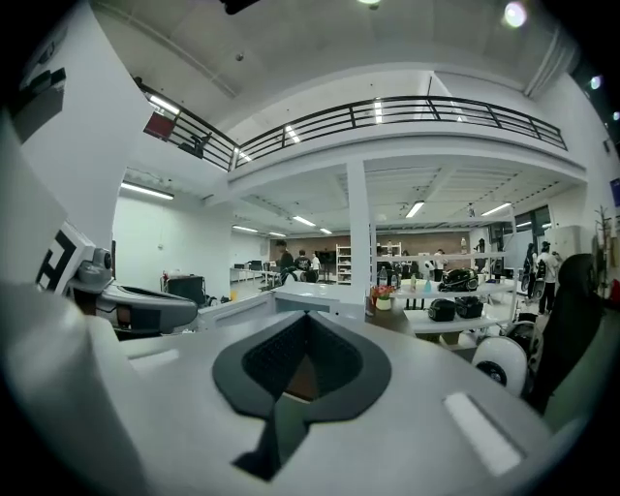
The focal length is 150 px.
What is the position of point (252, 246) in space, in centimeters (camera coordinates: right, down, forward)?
(-214.0, 8.2, 534.4)

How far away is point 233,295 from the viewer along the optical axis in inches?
154.45

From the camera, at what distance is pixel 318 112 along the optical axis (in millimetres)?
2021

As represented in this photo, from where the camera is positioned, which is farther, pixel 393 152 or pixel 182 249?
pixel 182 249

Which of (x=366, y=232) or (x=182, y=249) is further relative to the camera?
(x=182, y=249)

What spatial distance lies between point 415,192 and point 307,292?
3413 mm

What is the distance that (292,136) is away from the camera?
7.369 feet

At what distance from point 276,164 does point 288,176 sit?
347mm

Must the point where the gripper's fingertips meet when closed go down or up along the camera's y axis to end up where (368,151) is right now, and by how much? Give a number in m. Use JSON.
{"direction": "up", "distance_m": 1.177}

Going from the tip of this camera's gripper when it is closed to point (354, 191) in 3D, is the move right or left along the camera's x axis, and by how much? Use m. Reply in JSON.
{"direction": "right", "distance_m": 0.528}

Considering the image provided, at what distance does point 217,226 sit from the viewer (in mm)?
3614

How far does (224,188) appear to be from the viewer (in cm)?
253.7

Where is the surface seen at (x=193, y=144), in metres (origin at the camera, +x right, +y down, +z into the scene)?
(-2.215, -1.912, 2.045)

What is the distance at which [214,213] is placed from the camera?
353.5cm

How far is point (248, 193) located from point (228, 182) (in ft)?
1.818

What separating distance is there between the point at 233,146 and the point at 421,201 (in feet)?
13.843

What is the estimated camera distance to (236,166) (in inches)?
111.23

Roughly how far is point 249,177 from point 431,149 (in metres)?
2.702

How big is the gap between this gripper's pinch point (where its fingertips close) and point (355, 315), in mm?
466

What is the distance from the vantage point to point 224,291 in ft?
12.138

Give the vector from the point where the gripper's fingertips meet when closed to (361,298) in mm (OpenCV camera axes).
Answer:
(218, 164, 439)

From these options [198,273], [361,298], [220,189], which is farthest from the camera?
[198,273]

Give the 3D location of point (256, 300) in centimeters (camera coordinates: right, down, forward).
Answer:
(-21.9, 23.5, 56.9)

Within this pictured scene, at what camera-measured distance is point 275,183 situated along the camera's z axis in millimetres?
2208

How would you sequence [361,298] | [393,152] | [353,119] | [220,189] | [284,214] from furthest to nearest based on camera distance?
[284,214] → [220,189] → [353,119] → [393,152] → [361,298]

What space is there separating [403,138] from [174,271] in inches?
177.04

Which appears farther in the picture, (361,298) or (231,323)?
(361,298)
